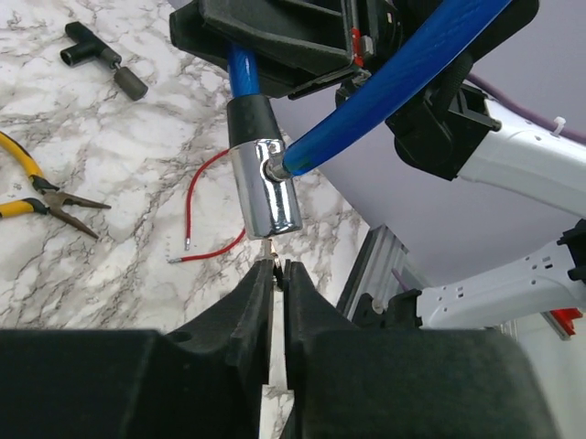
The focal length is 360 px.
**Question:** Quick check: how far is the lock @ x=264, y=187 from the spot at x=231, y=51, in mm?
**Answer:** 65

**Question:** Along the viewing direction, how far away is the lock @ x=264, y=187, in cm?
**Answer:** 14.1

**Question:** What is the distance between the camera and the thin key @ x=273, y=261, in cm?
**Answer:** 14.4

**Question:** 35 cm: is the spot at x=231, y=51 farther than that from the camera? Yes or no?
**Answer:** no

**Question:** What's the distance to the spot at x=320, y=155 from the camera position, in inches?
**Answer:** 4.8

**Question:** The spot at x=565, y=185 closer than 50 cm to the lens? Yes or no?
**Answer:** yes

